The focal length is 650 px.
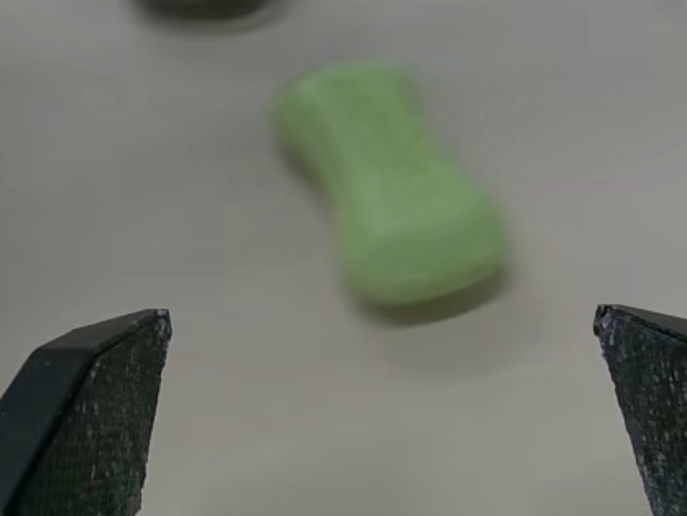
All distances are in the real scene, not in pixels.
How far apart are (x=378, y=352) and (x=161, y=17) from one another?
170 mm

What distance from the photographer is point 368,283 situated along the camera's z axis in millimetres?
159

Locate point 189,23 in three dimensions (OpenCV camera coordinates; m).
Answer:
(-0.059, -0.089, 0.246)

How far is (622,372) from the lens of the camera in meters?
0.097

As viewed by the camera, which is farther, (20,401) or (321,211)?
(321,211)

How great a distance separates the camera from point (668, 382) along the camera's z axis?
0.275 feet

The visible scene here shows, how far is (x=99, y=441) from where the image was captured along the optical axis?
72 mm

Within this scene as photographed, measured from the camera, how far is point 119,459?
7.8cm

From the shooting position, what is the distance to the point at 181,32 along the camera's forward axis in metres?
0.242

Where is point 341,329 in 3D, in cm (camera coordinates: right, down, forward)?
(-0.1, 1.7, 15.6)

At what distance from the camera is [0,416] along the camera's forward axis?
0.208 ft

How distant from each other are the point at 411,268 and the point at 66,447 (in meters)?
0.104

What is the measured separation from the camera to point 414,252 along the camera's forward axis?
159 mm

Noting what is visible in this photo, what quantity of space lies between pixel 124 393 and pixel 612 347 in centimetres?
7.2

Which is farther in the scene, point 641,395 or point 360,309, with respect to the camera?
point 360,309

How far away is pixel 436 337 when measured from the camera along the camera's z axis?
0.155m

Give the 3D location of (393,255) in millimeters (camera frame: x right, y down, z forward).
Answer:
(12, -1, 158)

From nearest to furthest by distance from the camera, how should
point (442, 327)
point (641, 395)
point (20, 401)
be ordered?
1. point (20, 401)
2. point (641, 395)
3. point (442, 327)

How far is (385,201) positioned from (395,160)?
1.9 cm

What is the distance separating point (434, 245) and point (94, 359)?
103mm

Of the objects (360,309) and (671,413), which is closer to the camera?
(671,413)

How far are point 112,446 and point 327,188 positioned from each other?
0.115 meters

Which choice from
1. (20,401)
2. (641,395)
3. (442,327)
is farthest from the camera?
(442,327)
